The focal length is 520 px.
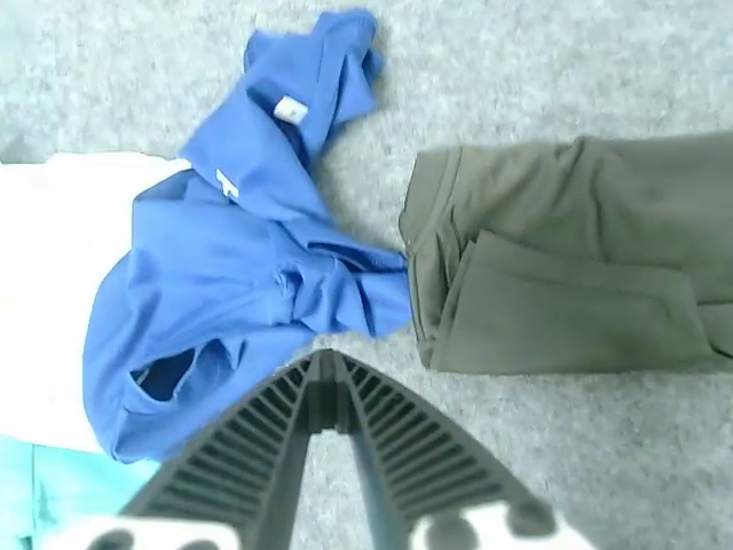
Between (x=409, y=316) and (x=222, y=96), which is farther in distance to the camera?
(x=222, y=96)

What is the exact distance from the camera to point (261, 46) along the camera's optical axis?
310mm

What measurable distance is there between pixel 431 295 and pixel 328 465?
114 millimetres

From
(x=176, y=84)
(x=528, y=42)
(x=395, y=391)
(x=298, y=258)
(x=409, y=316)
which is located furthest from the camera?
(x=176, y=84)

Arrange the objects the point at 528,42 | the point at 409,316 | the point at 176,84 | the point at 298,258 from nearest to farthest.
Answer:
the point at 298,258 < the point at 409,316 < the point at 528,42 < the point at 176,84

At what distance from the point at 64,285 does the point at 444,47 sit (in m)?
0.29

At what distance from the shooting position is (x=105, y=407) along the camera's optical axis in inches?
11.11

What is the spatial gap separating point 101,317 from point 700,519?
0.34 m

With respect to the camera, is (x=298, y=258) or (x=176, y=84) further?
(x=176, y=84)

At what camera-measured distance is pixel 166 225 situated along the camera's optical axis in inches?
11.71

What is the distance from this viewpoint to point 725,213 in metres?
0.30

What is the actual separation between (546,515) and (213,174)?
10.56 inches

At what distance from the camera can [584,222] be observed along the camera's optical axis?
302mm

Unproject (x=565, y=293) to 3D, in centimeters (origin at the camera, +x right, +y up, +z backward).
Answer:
(11.4, -1.0, -29.5)

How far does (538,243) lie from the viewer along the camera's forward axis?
0.994 ft

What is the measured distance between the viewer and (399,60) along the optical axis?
1.152ft

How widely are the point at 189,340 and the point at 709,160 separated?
31.9 centimetres

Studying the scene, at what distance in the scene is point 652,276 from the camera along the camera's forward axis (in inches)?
11.38

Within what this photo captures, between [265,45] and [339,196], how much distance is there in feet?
0.32

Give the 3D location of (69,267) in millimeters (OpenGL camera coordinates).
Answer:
(-183, 5, -322)

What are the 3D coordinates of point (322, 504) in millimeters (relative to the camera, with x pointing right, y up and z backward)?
(-24, -129, -292)

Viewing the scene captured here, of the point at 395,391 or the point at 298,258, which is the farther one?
the point at 298,258

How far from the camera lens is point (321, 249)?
0.924 ft
